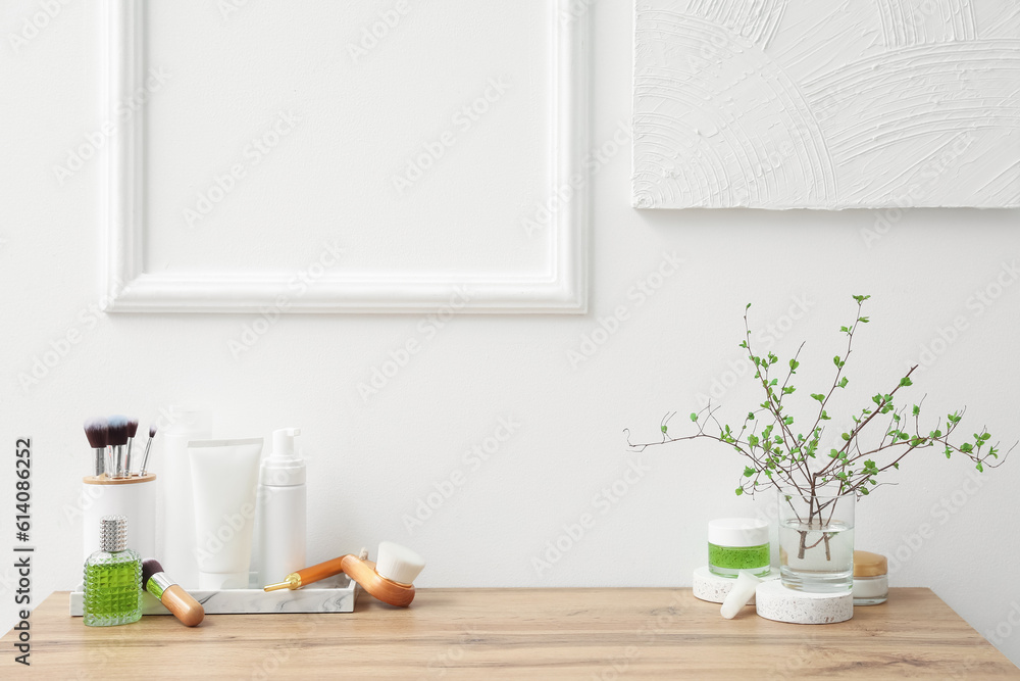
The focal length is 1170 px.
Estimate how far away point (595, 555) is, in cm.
120.7
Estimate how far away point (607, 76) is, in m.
1.212
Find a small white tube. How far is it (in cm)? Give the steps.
Location: (224, 508)
Opposite edges: (222, 588), (224, 441)
Size in pixels = √((224 - 222)² + (588 - 441)²) = 147 px
Actual size ≈ 13.9 cm
Distance = focal length · actual size / size in pixels = 1170 · 13.9 / 147 = 110.6 cm
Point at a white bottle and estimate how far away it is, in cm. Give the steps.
Location: (179, 492)
Opposite edges: (179, 406), (179, 582)
Size in pixels = 582 - 406 = 176 px
Actual size ≈ 16.9 cm
Distance = focal length · actual size / size in pixels = 1170 · 16.9 / 176 = 112.3 cm
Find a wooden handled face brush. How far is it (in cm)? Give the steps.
Location: (366, 574)
Opposite edges: (264, 588), (419, 572)
Size in pixels = √((419 - 264)² + (588 - 572)²) = 156 px
Actual size ≈ 14.7 cm
Distance = focal length · actual size / size in pixels = 1170 · 14.7 / 156 = 110.2 cm
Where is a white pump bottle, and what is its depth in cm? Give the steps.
Location: (281, 509)
Opposite edges: (276, 581), (285, 428)
Size in pixels = √((285 - 276)² + (581 - 428)²) = 153 px
Actual size ≈ 14.7 cm
Distance = focal length · actual size / size in pixels = 1170 · 14.7 / 153 = 112.4 cm
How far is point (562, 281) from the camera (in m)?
1.198
